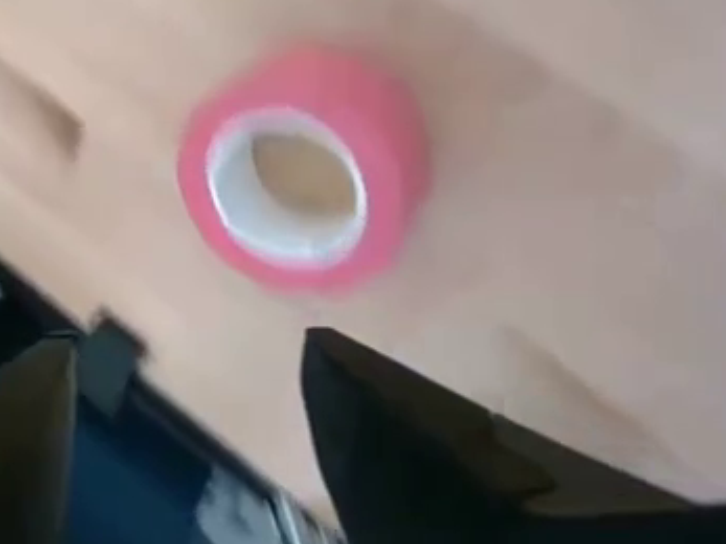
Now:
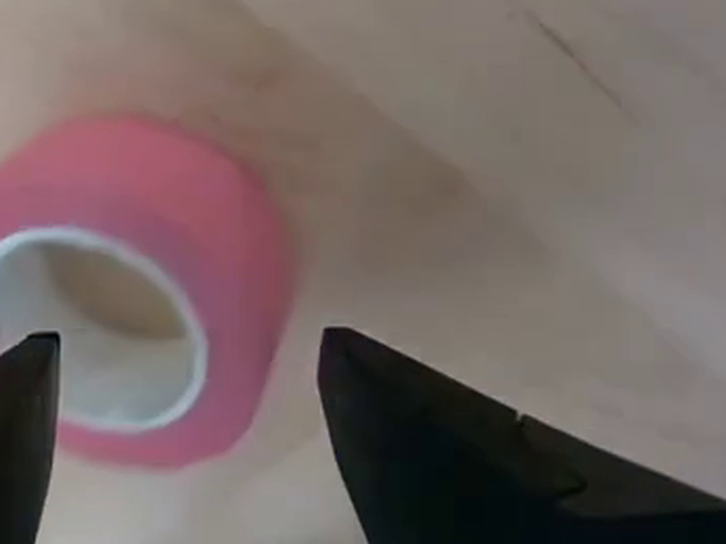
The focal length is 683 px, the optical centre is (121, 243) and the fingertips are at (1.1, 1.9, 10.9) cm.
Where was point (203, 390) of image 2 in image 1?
[365, 232]
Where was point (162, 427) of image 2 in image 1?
[334, 260]
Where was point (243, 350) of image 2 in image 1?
[393, 205]
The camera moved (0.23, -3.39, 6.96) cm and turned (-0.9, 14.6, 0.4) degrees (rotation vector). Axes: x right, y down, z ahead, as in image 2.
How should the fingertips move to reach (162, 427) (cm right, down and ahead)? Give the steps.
Same point in image 1: (334, 260)
Lens distortion: small
With the camera's turn undone = (334, 260) rotated by (0.9, -14.6, -0.4) degrees = (153, 248)
Disparity in y = 248 - 427 = -179 px
Pixels from centre = 248 - 243 = 5 px
Depth = (focal length · move down - pixels from centre · move ahead) / disparity = (683 · (-3.39) - 5 · 6.96) / (-179) = (-2315.37 - 34.8) / (-179) = -2350.17 / (-179) = 13.1 cm
Right of the camera = (x - centre x) · depth / focal length = (162 - 121) · 13.1 / 683 = 0.8 cm
Down from the camera = (y - centre y) · depth / focal length = (427 - 243) · 13.1 / 683 = 3.5 cm
From the fingertips = (right, down, depth) - fingertips = (0.8, 3.5, 13.1) - (1.1, 1.9, 10.9) = (-0.3, 1.6, 2.2) cm
Between the fingers? no
